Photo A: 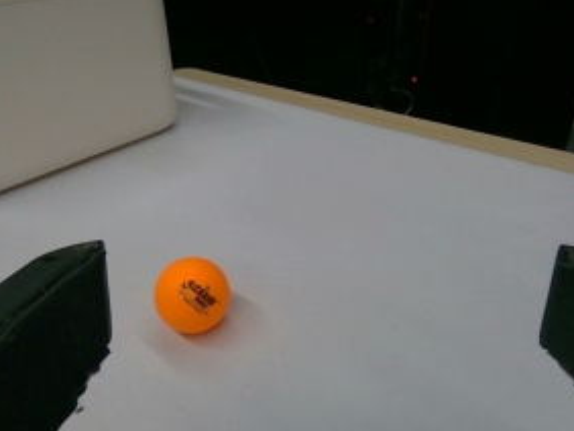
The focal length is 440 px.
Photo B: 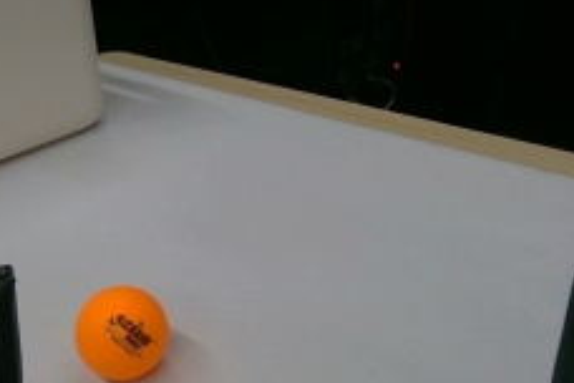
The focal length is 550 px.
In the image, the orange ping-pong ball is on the left.
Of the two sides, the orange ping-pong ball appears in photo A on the left.
